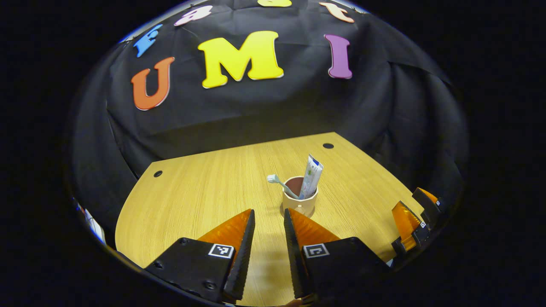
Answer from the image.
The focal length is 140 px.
camera distance: pixel column 204, row 195 less than pixel column 305, row 221?
a. Yes
b. No
b. No
